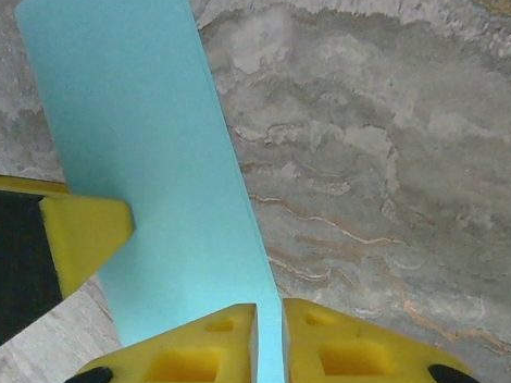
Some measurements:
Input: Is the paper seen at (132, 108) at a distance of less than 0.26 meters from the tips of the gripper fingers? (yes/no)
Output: Yes.
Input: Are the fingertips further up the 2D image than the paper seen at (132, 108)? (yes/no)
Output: No.
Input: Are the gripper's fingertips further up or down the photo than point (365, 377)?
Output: Up.
